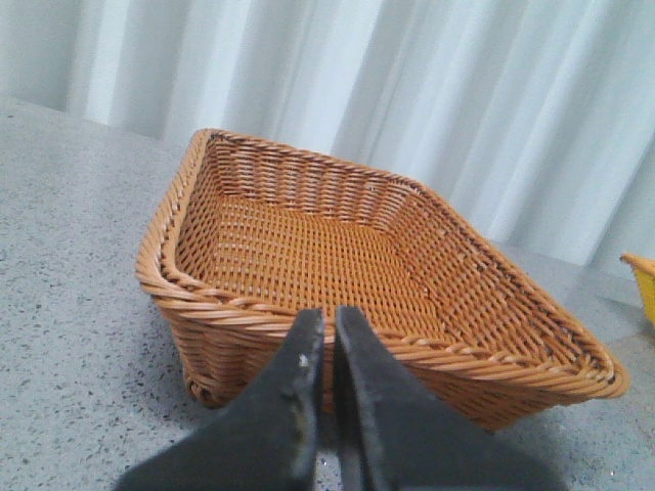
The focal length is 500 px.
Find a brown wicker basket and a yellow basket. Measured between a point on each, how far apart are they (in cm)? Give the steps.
Brown wicker basket: pixel (267, 229), depth ≈ 41.7 cm
Yellow basket: pixel (640, 265), depth ≈ 52.4 cm
Difference across the image ≈ 37.3 cm
Depth difference = 52.4 − 41.7 = 10.7 cm
Straight-line distance = √(difference across the image² + depth difference²) = √(37.3² + 10.7²) = 38.8 cm
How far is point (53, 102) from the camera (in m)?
0.621
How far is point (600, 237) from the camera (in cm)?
69.9
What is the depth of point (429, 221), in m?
0.459
